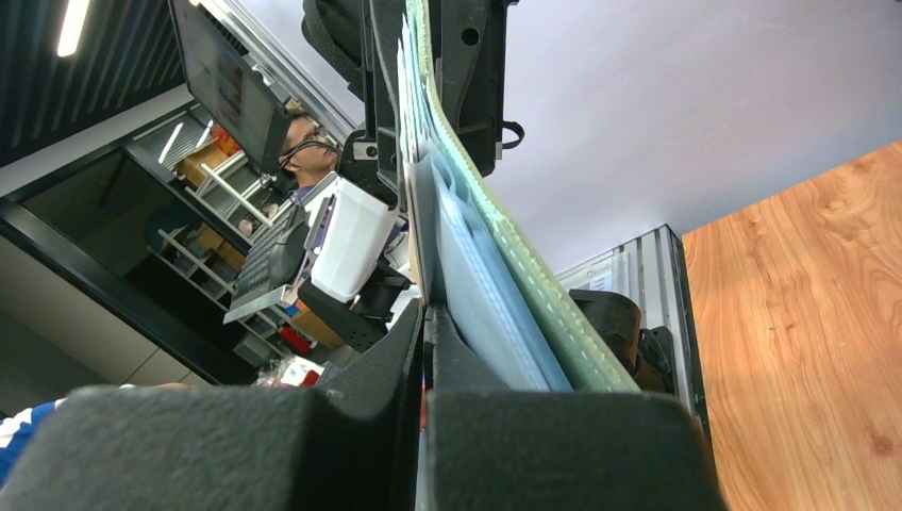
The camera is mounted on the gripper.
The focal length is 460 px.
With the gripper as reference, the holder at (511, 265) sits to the right.
